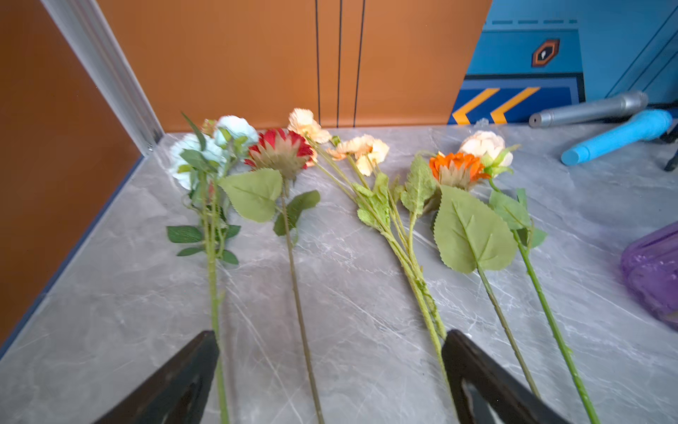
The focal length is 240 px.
* **the white-bluish flower at (189, 143) side-to-side offset (millimetres):** 185 left
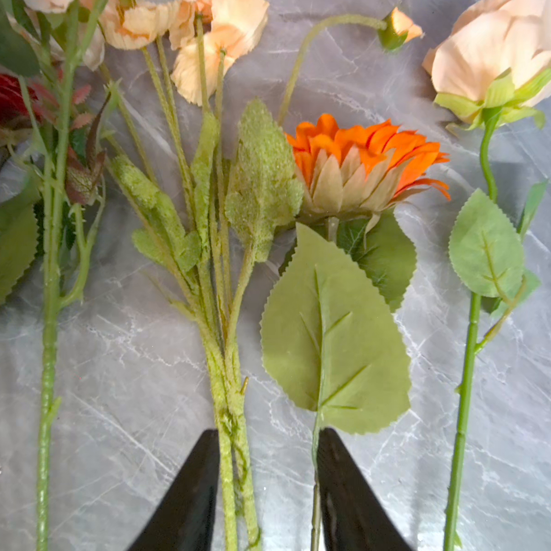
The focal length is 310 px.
* **the large green leaf at (487, 255) side-to-side offset (millimetres):** 119 right
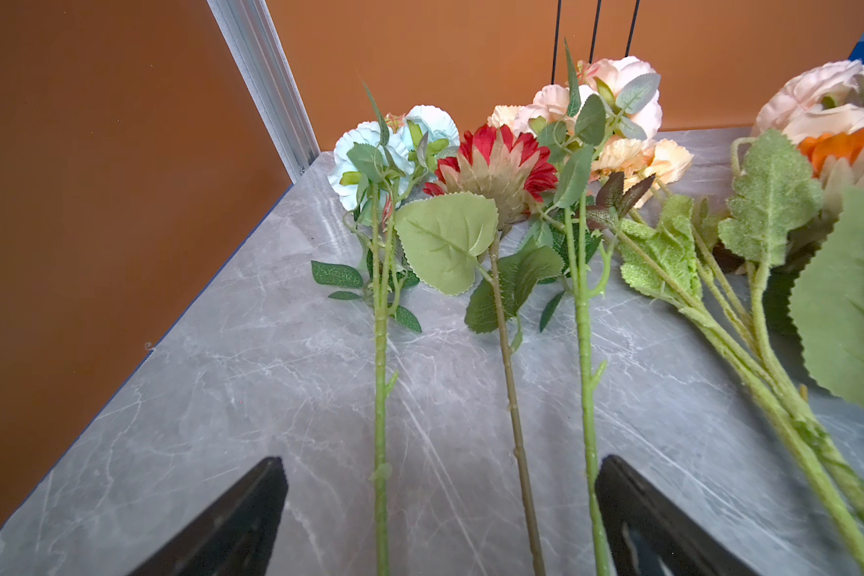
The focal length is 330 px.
* **the large green leaf at (773, 204) side-to-side offset (millimetres):** 178 right
